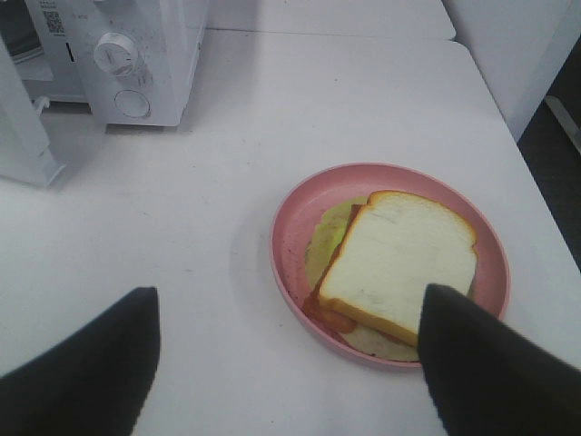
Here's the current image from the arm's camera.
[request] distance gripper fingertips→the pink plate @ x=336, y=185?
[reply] about 34.7 cm
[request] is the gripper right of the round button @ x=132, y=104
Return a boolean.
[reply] true
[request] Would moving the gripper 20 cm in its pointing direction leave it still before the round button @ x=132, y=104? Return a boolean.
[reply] true
